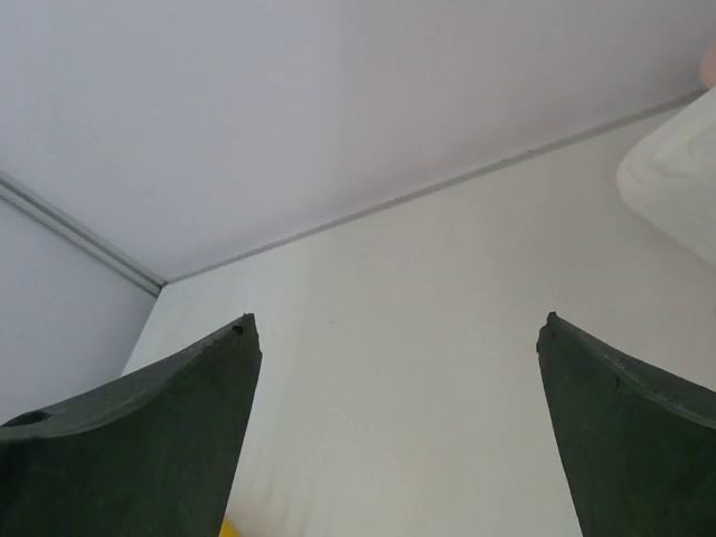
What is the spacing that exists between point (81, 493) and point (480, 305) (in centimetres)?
46.1

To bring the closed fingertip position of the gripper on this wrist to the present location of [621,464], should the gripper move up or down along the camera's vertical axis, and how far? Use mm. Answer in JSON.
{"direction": "down", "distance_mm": 21}

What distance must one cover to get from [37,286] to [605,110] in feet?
2.94

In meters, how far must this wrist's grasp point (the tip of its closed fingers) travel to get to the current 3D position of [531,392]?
0.31

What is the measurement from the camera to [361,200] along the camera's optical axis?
0.73 metres

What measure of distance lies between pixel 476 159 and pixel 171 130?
419 mm

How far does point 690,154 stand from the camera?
26.4 cm

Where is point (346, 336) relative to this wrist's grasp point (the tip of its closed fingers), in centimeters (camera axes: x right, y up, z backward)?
(-2.6, -6.5, -44.1)

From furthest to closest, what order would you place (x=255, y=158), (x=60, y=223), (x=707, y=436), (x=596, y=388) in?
(x=60, y=223) > (x=255, y=158) > (x=596, y=388) > (x=707, y=436)

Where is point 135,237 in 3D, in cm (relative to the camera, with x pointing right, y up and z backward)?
(-39.2, 5.5, -89.8)

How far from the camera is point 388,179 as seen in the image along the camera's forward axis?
27.19 inches

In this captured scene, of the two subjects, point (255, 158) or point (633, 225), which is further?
point (255, 158)

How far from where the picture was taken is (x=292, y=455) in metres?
0.53

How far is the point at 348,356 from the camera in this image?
569 mm

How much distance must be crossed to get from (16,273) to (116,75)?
396 mm

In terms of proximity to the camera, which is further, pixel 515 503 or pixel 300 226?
pixel 300 226

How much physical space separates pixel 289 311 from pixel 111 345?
42.5 cm

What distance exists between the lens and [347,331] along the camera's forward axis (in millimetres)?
595

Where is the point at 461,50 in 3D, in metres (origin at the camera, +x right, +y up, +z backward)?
(0.116, 0.242, -0.525)

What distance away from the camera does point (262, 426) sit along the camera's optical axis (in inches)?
22.97

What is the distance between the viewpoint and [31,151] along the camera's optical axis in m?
0.77

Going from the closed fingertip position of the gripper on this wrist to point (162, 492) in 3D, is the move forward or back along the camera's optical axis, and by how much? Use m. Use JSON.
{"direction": "back", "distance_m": 0.058}

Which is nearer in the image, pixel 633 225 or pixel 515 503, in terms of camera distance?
pixel 515 503

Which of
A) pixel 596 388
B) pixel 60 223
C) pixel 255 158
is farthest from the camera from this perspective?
pixel 60 223

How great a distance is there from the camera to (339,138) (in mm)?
649

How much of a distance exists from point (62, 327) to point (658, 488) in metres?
0.95

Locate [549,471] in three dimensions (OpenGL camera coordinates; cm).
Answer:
(15.1, -15.9, -36.3)
